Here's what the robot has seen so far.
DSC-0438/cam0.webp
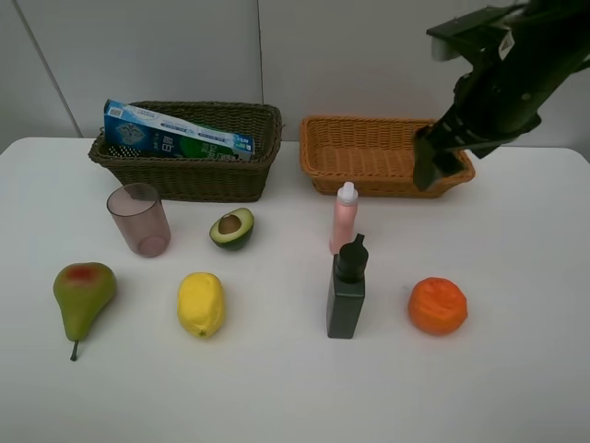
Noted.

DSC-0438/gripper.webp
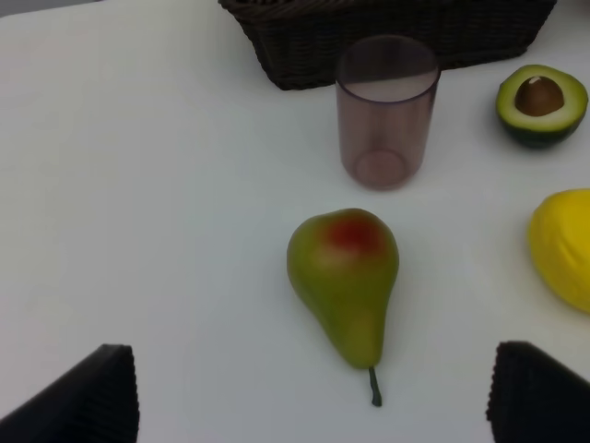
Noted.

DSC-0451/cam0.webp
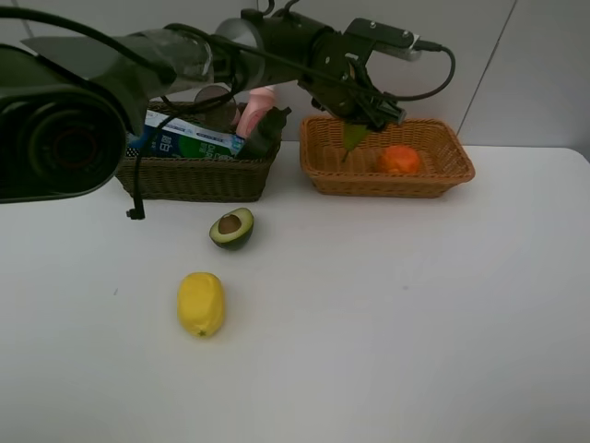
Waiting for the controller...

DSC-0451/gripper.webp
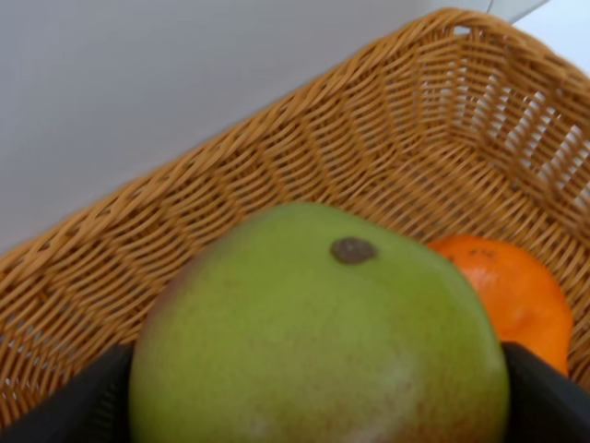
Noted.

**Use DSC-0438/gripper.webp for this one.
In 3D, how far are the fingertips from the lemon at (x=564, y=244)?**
~27.1 cm

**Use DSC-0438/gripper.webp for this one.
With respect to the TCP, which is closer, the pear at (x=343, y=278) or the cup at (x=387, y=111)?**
The pear

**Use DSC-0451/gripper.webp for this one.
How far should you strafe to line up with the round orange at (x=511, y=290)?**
7.1 cm to the right

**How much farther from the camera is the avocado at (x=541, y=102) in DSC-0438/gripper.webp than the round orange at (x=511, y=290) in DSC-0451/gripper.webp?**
21.8 cm

